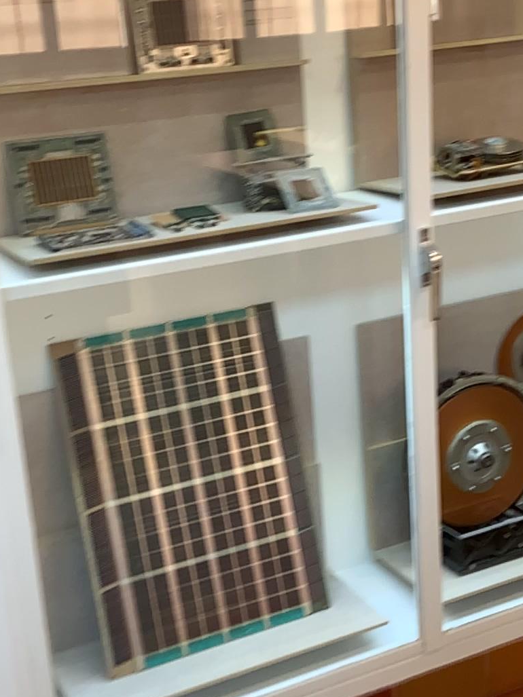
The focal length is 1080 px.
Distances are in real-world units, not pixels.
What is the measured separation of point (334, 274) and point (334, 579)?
0.78 metres

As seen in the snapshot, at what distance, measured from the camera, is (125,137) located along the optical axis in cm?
220

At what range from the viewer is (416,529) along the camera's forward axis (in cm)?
235

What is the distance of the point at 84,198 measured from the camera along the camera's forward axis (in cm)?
218

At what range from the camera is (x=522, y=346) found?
2782 mm

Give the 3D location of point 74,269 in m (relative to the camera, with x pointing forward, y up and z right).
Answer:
(1.95, 0.14, -0.34)

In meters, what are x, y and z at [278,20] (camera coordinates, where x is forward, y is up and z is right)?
(2.30, 0.70, 0.04)

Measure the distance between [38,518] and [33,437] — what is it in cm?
18

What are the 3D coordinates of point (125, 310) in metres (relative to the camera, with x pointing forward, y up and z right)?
(2.36, 0.08, -0.30)

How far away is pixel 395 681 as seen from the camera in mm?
2430

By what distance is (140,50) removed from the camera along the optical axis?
2.18 metres

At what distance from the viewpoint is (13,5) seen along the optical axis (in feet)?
6.73

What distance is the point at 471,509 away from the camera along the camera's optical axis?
2683 mm

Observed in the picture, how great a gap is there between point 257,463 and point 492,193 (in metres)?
0.79

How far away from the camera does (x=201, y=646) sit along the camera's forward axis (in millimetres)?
2393

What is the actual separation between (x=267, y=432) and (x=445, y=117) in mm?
852
